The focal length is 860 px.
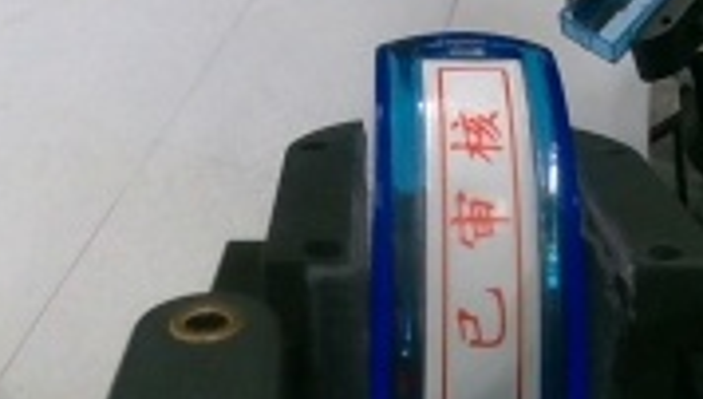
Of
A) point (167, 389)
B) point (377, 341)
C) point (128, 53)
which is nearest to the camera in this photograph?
point (167, 389)

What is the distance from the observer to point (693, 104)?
84.4 cm

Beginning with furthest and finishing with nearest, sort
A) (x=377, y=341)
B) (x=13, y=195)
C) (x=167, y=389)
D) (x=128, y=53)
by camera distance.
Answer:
1. (x=128, y=53)
2. (x=13, y=195)
3. (x=377, y=341)
4. (x=167, y=389)

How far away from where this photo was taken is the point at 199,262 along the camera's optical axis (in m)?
0.303

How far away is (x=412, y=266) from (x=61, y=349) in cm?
20.3

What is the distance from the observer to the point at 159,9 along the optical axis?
406mm

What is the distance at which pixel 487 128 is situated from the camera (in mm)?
102

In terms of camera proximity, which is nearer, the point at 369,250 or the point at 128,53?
the point at 369,250

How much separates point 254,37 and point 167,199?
0.112 metres

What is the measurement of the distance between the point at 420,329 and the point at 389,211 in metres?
0.014

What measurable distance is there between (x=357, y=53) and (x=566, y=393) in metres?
0.327

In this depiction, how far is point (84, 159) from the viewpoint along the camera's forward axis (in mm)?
330

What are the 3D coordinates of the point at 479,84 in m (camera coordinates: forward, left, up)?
(0.106, -0.016, 0.014)

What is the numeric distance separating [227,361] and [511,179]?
0.135 ft

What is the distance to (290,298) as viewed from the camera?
8.7 cm

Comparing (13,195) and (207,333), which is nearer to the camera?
(207,333)

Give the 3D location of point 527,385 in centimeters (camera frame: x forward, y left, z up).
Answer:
(9.2, -1.9, -2.0)

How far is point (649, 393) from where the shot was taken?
0.285ft

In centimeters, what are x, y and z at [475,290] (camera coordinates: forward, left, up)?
(9.4, -1.4, -1.0)

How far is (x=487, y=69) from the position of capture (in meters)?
0.107

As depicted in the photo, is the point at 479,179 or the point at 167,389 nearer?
the point at 167,389

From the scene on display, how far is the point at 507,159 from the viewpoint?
0.099m

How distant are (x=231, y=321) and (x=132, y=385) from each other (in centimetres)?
1.2
